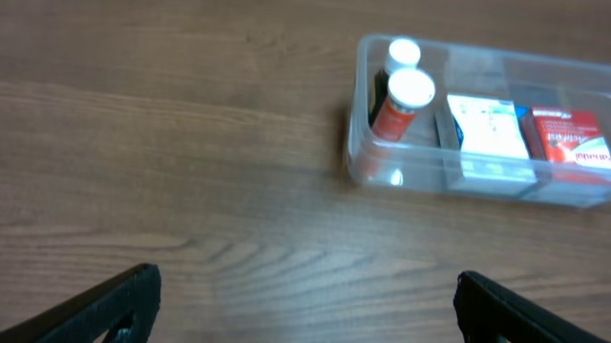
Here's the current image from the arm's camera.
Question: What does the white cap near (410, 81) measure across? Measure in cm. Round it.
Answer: 3 centimeters.

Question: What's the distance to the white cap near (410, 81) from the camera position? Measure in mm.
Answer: 227 millimeters.

